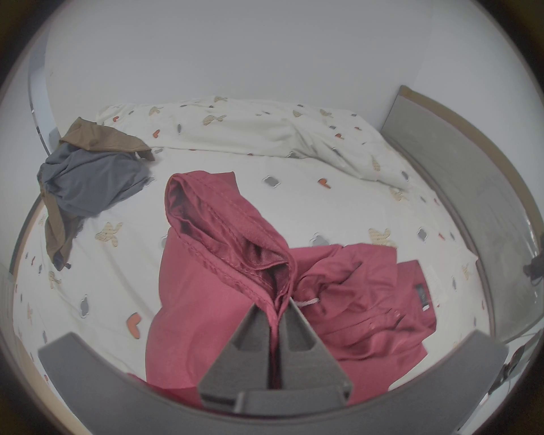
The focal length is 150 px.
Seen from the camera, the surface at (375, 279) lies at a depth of 22 centimeters.
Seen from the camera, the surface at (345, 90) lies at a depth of 67 centimeters.
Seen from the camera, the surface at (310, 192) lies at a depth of 36 centimeters.
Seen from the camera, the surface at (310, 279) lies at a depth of 17 centimeters.
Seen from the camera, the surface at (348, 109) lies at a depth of 76 centimeters.
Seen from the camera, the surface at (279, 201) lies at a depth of 33 centimeters.
